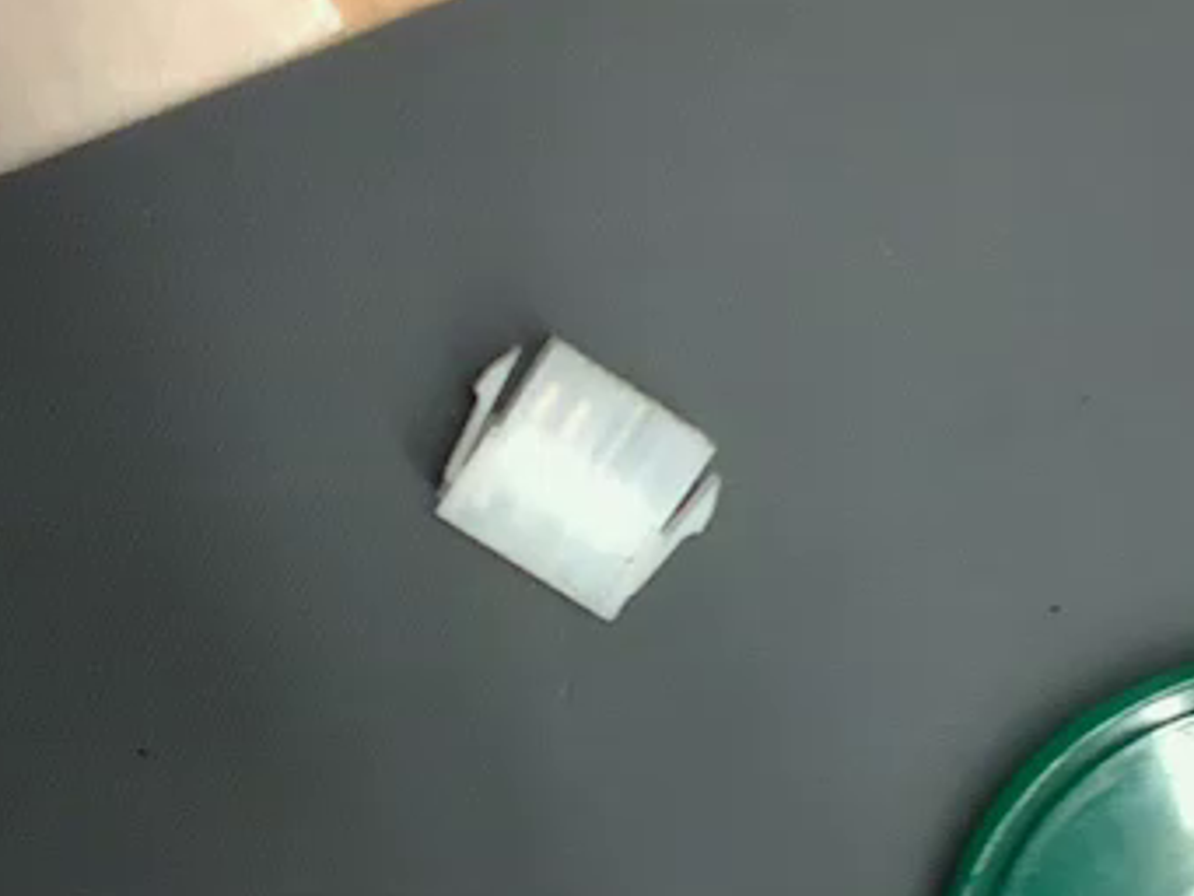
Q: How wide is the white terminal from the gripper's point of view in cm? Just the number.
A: 2.8
